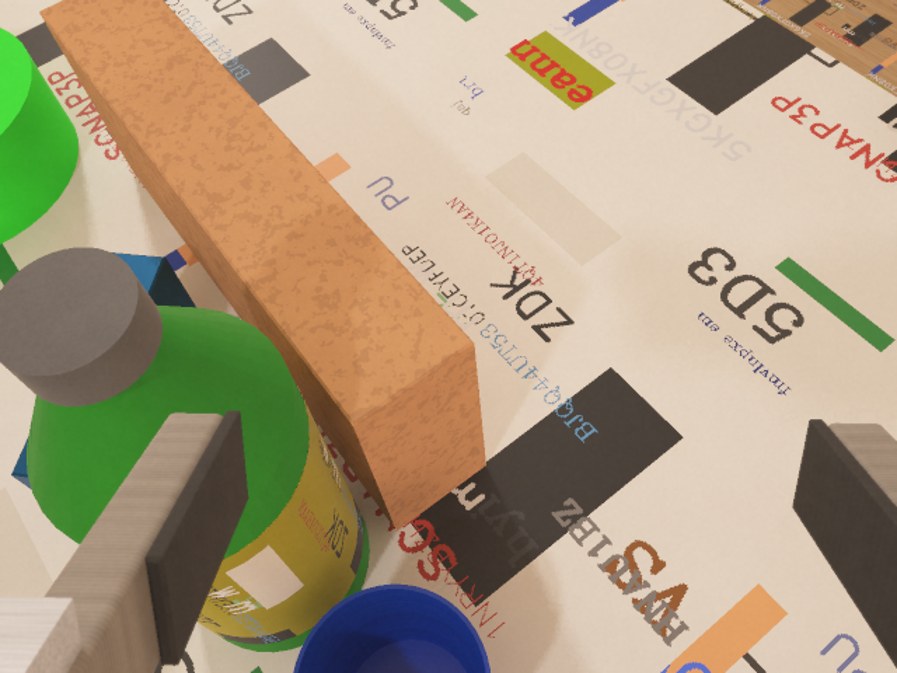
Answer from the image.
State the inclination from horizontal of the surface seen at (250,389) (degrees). 59
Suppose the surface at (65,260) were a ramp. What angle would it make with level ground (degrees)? 0
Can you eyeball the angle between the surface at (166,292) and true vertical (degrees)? 0
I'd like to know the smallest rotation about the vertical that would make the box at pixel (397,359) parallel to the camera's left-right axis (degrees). 53
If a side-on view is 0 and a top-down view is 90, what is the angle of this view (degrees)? 59
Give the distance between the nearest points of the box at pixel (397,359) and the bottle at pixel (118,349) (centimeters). 0.6
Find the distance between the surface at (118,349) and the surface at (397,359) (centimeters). 9.4
